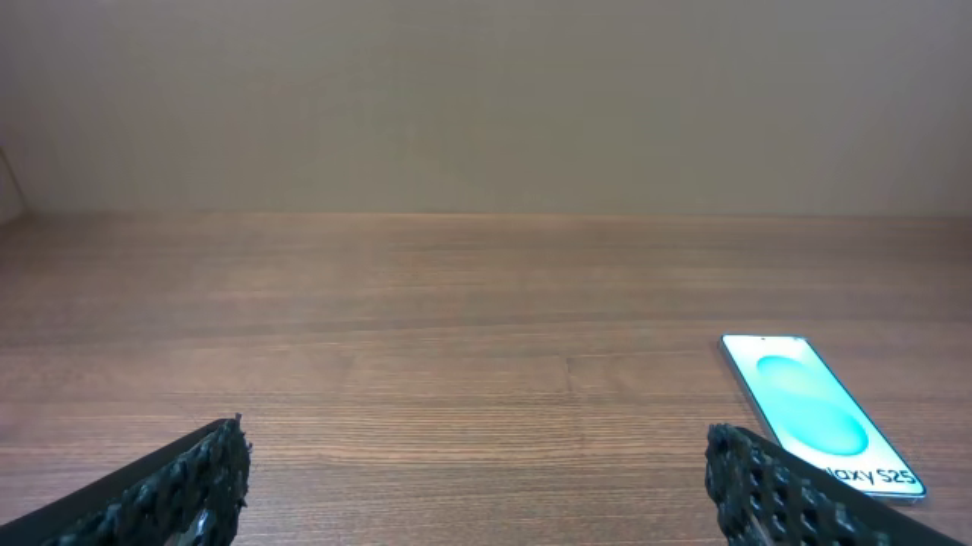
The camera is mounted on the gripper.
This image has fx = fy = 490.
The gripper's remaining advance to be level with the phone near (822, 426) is 17.2cm.
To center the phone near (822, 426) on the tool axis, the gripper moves 22.0cm right and 15.8cm down.
